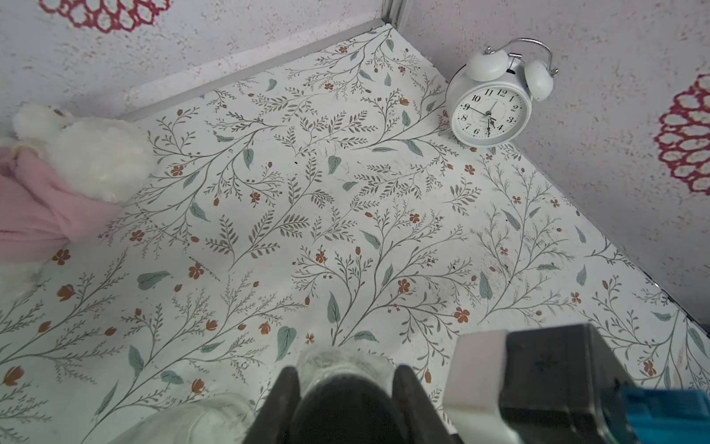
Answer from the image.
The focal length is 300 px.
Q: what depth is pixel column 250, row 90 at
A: Depth: 435 mm.
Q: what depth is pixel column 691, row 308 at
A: Depth: 445 mm.
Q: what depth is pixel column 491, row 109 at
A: Depth: 403 mm.
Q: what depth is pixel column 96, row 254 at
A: Depth: 315 mm.
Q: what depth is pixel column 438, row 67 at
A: Depth: 587 mm.
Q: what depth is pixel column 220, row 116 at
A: Depth: 407 mm.
